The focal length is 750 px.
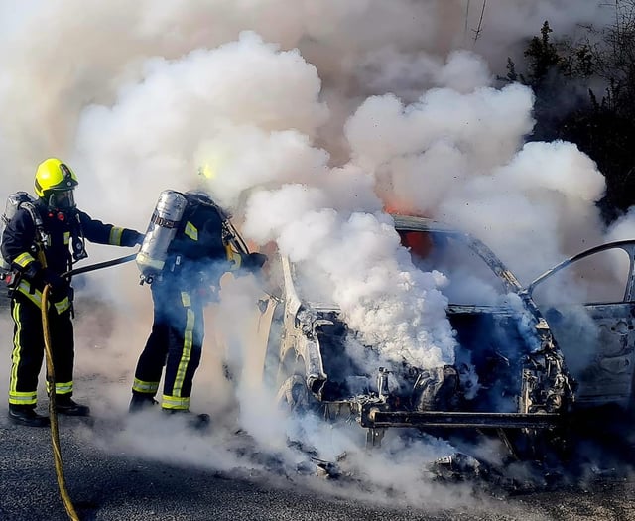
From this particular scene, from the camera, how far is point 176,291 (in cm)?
558

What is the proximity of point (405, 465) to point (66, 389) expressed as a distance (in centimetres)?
268

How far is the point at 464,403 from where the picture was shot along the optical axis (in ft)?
16.5

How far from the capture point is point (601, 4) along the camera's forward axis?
526 inches

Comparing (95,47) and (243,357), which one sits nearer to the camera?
(243,357)

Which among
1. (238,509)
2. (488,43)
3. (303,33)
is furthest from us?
(488,43)

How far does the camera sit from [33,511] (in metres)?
3.90

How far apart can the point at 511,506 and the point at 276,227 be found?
255 cm

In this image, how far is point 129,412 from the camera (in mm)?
5703

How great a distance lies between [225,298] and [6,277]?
1745 mm

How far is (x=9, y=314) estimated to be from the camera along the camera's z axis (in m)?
8.66

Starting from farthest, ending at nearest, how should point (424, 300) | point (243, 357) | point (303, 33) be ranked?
1. point (303, 33)
2. point (243, 357)
3. point (424, 300)

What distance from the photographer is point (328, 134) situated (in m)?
7.38

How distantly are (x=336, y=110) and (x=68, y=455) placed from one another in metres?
4.61

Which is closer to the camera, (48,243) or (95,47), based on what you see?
(48,243)

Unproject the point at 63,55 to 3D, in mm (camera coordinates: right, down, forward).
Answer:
(-2805, -2272, 8258)

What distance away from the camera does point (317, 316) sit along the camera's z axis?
16.4 ft

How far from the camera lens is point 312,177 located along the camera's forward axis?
6.03 metres

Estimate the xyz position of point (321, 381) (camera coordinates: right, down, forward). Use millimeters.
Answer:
(27, 735, 4531)

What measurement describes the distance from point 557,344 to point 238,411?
2.49 meters

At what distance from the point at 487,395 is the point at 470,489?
0.82m

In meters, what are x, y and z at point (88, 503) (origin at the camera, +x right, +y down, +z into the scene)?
(-1.24, 1.32, 4.05)

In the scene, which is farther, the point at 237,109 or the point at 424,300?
the point at 237,109
